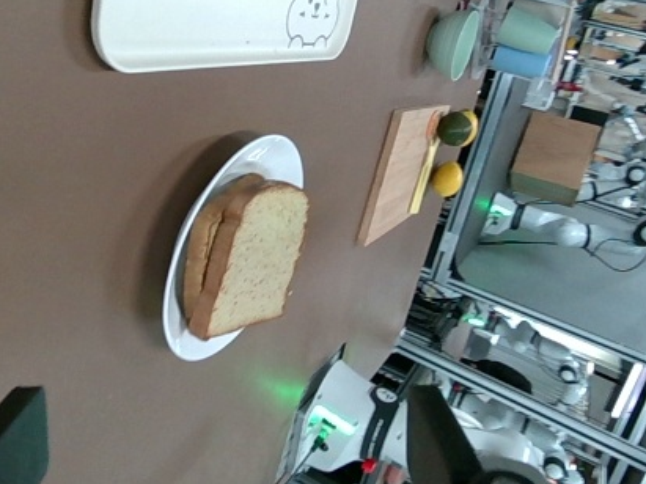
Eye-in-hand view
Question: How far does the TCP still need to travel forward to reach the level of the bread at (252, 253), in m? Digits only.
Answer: 0.363

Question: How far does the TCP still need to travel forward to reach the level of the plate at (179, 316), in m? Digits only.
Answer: 0.366

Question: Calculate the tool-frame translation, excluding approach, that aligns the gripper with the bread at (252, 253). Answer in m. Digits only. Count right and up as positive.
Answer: [-0.004, -0.045]

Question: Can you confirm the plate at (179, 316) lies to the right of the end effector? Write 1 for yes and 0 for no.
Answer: 0

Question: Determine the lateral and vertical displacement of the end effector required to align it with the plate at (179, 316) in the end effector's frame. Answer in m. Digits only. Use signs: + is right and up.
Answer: [-0.068, -0.102]

